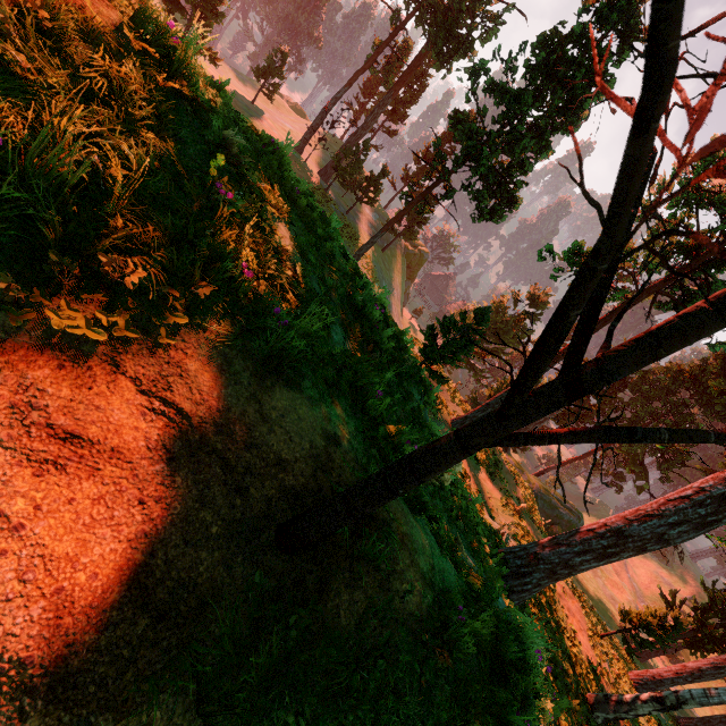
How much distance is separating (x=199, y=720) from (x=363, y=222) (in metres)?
47.0

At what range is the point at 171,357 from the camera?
6.75 ft

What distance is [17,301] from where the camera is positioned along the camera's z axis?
1.59 metres

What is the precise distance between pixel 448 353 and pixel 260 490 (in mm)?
17615

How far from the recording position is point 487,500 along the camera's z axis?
17328mm

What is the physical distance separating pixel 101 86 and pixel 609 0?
26.1m

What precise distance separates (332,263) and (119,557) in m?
4.97

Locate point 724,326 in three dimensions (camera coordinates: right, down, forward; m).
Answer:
(1.03, -0.11, 1.04)

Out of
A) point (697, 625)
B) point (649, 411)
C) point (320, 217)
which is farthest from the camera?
point (649, 411)

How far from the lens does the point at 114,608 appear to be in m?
1.38

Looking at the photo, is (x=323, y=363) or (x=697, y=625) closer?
(x=323, y=363)

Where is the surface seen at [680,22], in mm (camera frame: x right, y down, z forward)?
(431, -463, 493)

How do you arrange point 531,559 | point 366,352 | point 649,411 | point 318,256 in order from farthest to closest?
point 649,411 > point 531,559 > point 366,352 > point 318,256

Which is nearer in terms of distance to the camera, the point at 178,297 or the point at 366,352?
the point at 178,297

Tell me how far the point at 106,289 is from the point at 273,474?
4.50 ft

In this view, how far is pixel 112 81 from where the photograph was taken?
2.24 meters

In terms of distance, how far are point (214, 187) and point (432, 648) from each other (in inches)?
147

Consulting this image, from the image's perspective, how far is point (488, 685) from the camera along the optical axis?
3045mm

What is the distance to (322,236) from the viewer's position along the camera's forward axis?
5742 millimetres

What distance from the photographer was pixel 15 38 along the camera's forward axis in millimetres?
1913

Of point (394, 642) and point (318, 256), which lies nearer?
point (394, 642)

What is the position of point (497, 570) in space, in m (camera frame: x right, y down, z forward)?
(3.15, 4.85, 8.50)

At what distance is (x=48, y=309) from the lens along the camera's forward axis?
5.35ft
